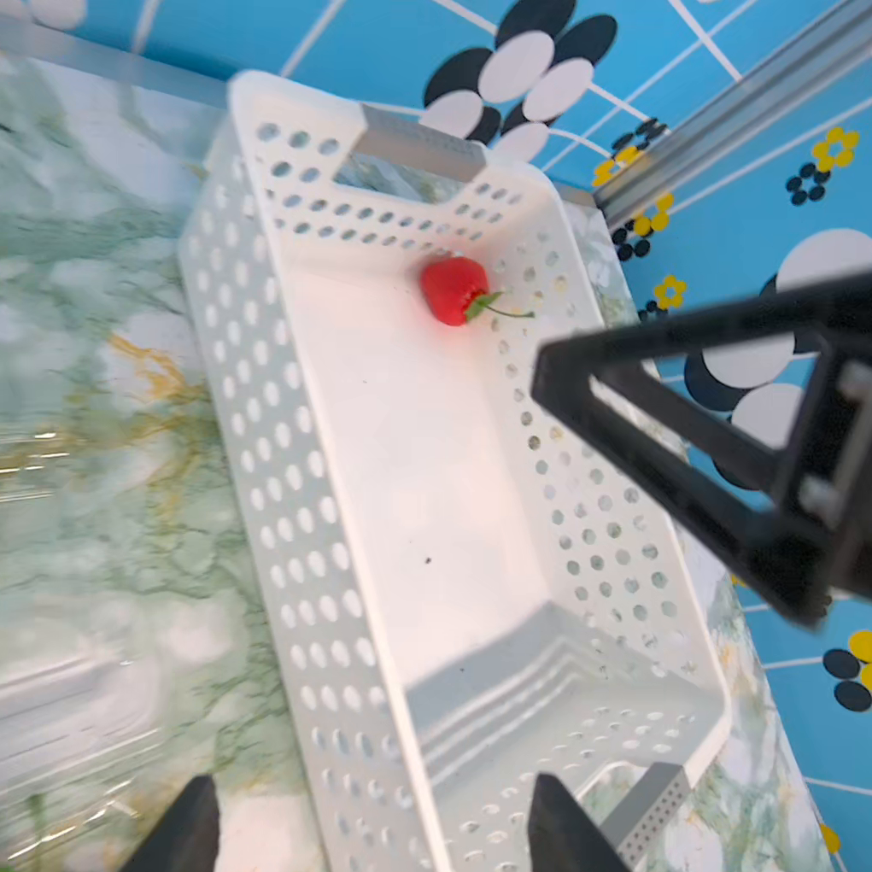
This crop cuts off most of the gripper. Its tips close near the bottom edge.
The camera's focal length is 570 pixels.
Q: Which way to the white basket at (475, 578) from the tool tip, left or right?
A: right
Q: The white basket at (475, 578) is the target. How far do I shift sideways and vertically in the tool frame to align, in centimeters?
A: right 6 centimeters, down 10 centimeters
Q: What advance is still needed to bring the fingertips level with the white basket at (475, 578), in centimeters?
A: approx. 20 centimeters
